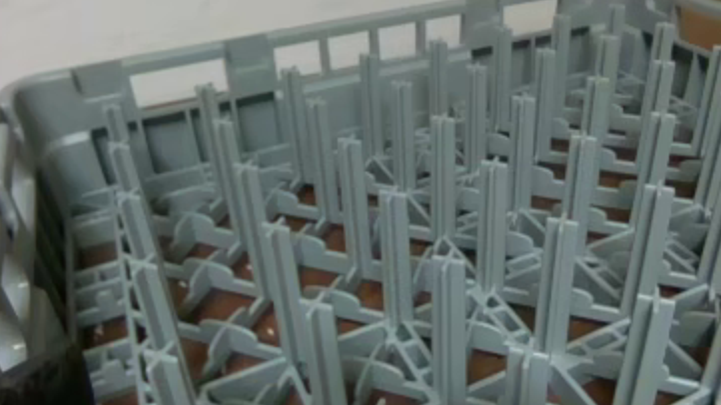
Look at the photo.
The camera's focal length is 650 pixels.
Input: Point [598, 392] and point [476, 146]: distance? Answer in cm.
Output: 19.8 cm
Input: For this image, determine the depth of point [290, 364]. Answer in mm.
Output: 305 mm
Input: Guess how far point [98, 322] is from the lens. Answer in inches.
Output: 13.8 in
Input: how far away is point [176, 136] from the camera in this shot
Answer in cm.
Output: 46.4 cm
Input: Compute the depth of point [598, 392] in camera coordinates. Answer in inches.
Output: 11.3 in
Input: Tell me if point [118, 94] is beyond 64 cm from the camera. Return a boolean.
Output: False
